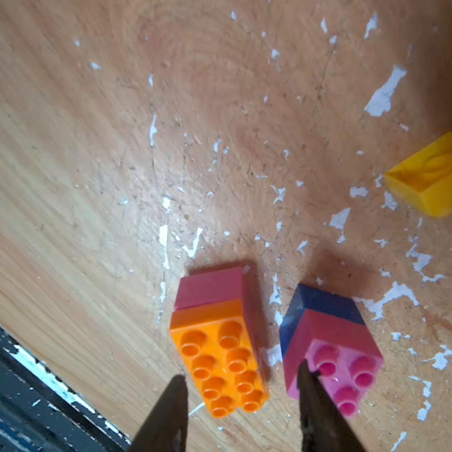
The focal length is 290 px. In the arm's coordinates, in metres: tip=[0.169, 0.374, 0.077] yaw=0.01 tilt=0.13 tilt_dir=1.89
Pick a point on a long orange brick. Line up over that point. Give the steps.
Long orange brick: pixel (221, 361)
Where the gripper would land: (248, 338)
Offset right in the image ≈ -0.012 m
Offset up in the image ≈ -0.012 m
Image right, in the arm's axes = (cos(yaw), sin(yaw)) = (cos(0.01), sin(0.01)) = (1.000, 0.010)
Image up, in the arm's axes = (-sin(yaw), cos(yaw)) = (-0.010, 1.000)
Move = offset right * image right + offset up * image up = -0.012 * (1.000, 0.010) + (-0.012) * (-0.010, 1.000) = (-0.012, -0.012) m
New position = tip + move = (0.169, 0.374) + (-0.012, -0.012) = (0.157, 0.362) m
Length of the move = sqrt((-0.012)^2 + (-0.012)^2) = 0.017 m
Lined up before moving (within 0.02 m)? 0.017 < 0.02, so yes
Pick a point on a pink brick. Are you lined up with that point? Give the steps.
Pink brick: pixel (343, 365)
Where the gripper would land: (248, 338)
Offset right in the image ≈ 0.039 m
Offset up in the image ≈ -0.010 m
Image right, in the arm's axes = (cos(yaw), sin(yaw)) = (cos(0.01), sin(0.01)) = (1.000, 0.010)
Image up, in the arm's axes = (-sin(yaw), cos(yaw)) = (-0.010, 1.000)
Move = offset right * image right + offset up * image up = 0.039 * (1.000, 0.010) + (-0.010) * (-0.010, 1.000) = (0.039, -0.010) m
New position = tip + move = (0.169, 0.374) + (0.039, -0.010) = (0.208, 0.364) m
Length of the move = sqrt(0.039^2 + (-0.010)^2) = 0.040 m
Lined up (within 0.02 m)? 0.040 >= 0.02, so no
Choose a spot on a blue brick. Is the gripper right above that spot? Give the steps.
Blue brick: pixel (324, 301)
Where the gripper would land: (248, 338)
Offset right in the image ≈ 0.036 m
Offset up in the image ≈ 0.000 m
Image right, in the arm's axes = (cos(yaw), sin(yaw)) = (cos(0.01), sin(0.01)) = (1.000, 0.010)
Image up, in the arm's axes = (-sin(yaw), cos(yaw)) = (-0.010, 1.000)
Move = offset right * image right + offset up * image up = 0.036 * (1.000, 0.010) + 0.000 * (-0.010, 1.000) = (0.036, 0.000) m
New position = tip + move = (0.169, 0.374) + (0.036, 0.000) = (0.205, 0.374) m
Length of the move = sqrt(0.036^2 + 0.000^2) = 0.036 m
Lined up (within 0.02 m)? 0.036 >= 0.02, so no
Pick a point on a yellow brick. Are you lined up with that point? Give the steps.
Yellow brick: pixel (449, 171)
Where the gripper would land: (248, 338)
Offset right in the image ≈ 0.069 m
Offset up in the image ≈ 0.062 m
Image right, in the arm's axes = (cos(yaw), sin(yaw)) = (cos(0.01), sin(0.01)) = (1.000, 0.010)
Image up, in the arm's axes = (-sin(yaw), cos(yaw)) = (-0.010, 1.000)
Move = offset right * image right + offset up * image up = 0.069 * (1.000, 0.010) + 0.062 * (-0.010, 1.000) = (0.068, 0.063) m
New position = tip + move = (0.169, 0.374) + (0.068, 0.063) = (0.237, 0.437) m
Length of the move = sqrt(0.068^2 + 0.063^2) = 0.093 m
Lined up (within 0.02 m)? 0.093 >= 0.02, so no
